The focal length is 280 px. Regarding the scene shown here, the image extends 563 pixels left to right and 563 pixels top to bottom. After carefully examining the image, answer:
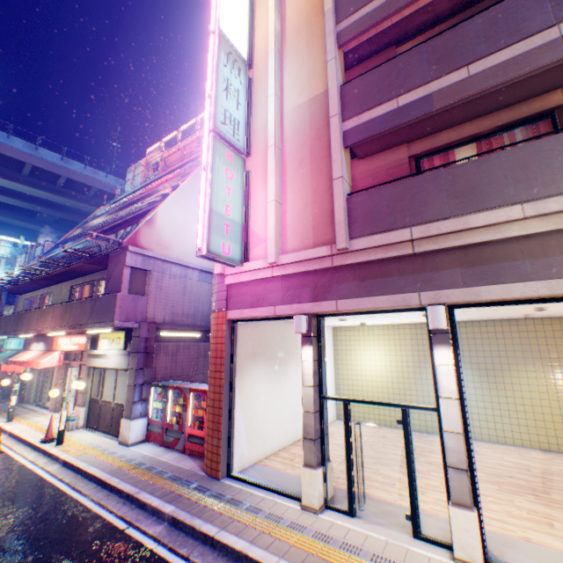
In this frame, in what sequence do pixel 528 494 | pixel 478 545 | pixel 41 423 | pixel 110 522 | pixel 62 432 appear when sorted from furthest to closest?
pixel 41 423 > pixel 62 432 > pixel 528 494 > pixel 110 522 > pixel 478 545

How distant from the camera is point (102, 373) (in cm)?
1317

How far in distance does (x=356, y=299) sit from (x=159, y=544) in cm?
618

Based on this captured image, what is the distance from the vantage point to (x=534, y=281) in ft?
15.3

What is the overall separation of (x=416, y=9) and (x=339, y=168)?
186 inches

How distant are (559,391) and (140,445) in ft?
47.8

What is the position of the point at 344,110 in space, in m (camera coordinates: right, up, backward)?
(1.60, 4.34, -7.14)

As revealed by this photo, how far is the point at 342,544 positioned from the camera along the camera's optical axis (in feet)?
16.5

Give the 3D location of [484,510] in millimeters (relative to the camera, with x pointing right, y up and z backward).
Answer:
(4353, -4919, -6043)

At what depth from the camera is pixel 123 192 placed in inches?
1615

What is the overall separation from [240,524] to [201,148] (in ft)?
74.6

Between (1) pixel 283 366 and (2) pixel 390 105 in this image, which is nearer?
(2) pixel 390 105

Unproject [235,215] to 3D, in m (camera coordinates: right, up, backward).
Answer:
(-1.30, 1.84, -7.91)

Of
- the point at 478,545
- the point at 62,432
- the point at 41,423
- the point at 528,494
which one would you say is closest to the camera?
the point at 478,545

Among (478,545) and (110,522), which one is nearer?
(478,545)

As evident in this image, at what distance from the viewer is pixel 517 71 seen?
16.9 ft

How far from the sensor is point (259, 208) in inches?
332

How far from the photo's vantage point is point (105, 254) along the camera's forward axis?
12047mm

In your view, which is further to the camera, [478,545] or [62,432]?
[62,432]

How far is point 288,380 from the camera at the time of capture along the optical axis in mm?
10688

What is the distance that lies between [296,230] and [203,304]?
7.93 metres

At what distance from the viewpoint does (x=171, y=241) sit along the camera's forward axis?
41.7 ft

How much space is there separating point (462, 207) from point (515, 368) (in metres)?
8.44
